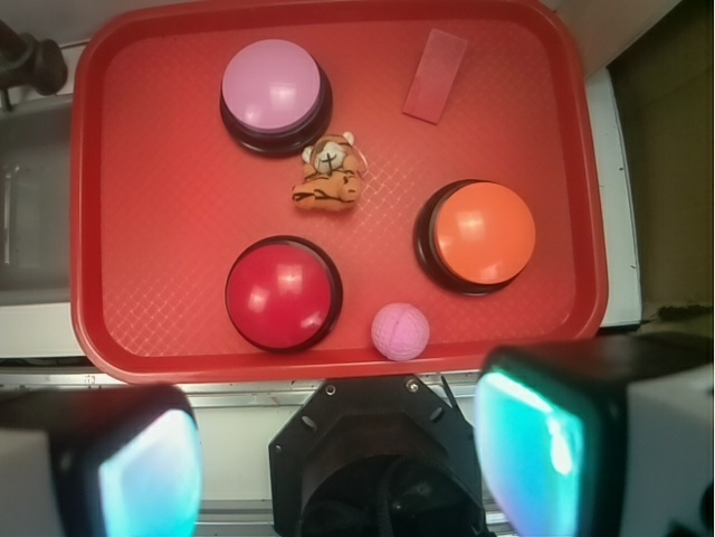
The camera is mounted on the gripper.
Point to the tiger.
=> column 332, row 178
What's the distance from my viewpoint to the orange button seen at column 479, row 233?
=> Roughly 24.3 cm.
